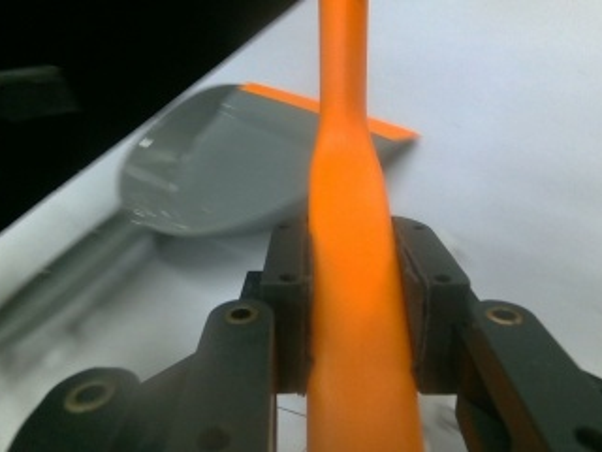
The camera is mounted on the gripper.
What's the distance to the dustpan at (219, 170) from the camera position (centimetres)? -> 29.2 cm
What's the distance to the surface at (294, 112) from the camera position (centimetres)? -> 29.7 cm
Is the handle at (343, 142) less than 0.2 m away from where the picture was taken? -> Yes
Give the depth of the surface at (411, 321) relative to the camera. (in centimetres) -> 8.1 cm
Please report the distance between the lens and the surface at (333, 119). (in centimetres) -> 10.5 cm
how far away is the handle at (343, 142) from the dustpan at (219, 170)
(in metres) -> 0.203 m
